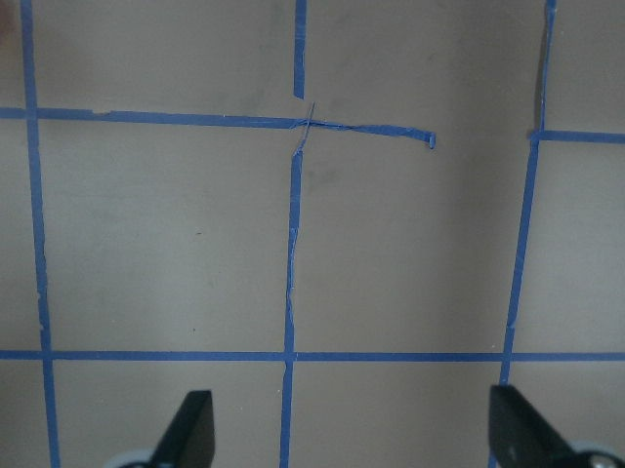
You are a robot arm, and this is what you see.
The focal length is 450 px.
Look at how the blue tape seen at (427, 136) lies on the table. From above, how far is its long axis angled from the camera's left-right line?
4 deg
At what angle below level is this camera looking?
78 deg
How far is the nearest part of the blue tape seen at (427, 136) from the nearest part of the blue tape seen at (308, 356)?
218 mm
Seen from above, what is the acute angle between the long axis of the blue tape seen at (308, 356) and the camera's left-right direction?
2 deg
